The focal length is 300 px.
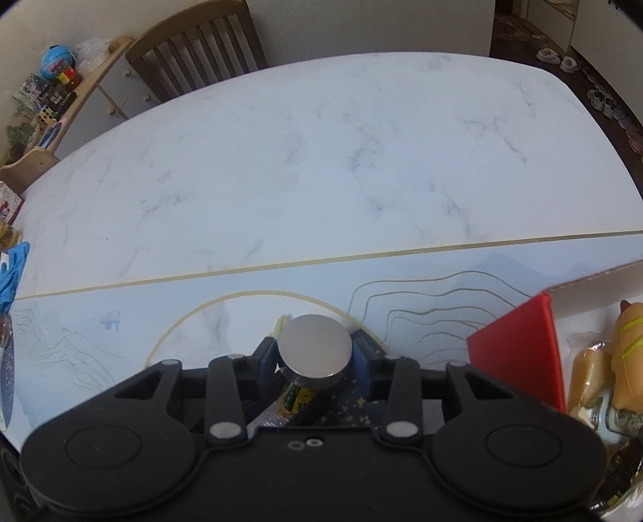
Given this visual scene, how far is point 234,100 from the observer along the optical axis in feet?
1.11

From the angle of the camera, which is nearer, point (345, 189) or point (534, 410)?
point (534, 410)

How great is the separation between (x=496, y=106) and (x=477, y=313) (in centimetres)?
24.3

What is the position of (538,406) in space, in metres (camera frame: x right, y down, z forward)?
(0.057, 0.034, 0.056)

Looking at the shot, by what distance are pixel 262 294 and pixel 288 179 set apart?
4.39 inches

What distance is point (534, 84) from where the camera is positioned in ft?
0.84

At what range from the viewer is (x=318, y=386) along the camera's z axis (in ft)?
0.44

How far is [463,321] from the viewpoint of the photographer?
19.5 cm

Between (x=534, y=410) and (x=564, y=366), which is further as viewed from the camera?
(x=564, y=366)

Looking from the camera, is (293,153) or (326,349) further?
(293,153)

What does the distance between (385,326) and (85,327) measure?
32.5 cm

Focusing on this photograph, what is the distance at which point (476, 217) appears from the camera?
0.22 m

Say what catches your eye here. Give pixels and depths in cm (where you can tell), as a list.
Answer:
- marble table (322,161): 27.0 cm
- round silver metal disc (316,347): 13.7 cm
- wooden chair (197,44): 75.3 cm
- snack bar (297,402): 15.6 cm
- cluttered shelf (48,92)

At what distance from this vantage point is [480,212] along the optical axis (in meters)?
0.22

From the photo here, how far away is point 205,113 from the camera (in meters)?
0.34

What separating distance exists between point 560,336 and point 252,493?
235 mm

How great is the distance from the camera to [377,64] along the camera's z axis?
0.31m

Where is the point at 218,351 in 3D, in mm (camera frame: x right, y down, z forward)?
(-79, 63, 227)
